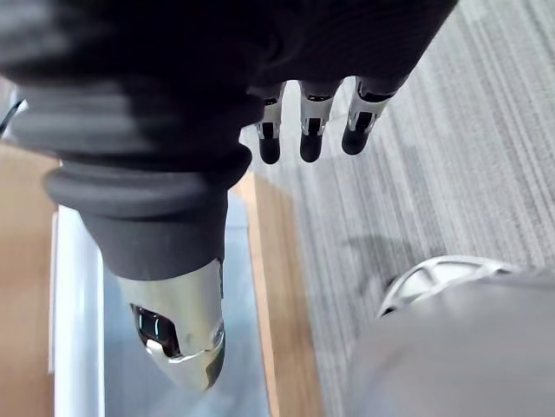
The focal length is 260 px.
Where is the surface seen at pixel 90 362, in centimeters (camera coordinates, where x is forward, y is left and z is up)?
(19.8, 13.7, -10.9)

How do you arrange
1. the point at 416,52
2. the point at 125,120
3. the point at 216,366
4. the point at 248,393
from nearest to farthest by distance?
1. the point at 125,120
2. the point at 416,52
3. the point at 216,366
4. the point at 248,393

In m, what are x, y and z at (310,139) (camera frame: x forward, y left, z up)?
(0.173, -0.025, 0.052)

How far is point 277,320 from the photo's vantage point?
1.697ft

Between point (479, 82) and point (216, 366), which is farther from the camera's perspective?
point (479, 82)

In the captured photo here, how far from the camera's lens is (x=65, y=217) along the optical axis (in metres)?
0.20

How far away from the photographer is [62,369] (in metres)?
0.18

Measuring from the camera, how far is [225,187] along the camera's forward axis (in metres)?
0.06

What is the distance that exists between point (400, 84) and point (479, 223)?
49.1 centimetres

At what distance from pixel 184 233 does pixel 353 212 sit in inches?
21.34

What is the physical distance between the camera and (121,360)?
0.735 ft

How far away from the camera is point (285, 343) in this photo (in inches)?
20.39

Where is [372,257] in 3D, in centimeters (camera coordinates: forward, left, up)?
(53.7, -20.7, -8.0)

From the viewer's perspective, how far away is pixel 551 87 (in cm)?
44.5

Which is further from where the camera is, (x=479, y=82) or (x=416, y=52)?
(x=479, y=82)

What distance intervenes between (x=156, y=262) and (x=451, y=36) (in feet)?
2.35

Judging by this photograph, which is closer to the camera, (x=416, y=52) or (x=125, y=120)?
(x=125, y=120)

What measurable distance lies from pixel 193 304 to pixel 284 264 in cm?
52.6

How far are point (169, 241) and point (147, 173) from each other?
0.056 ft

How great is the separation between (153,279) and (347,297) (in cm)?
53.6

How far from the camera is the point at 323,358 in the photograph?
0.55 m

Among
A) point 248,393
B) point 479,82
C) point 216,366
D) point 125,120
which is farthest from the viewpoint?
point 479,82

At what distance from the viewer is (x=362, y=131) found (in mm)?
154
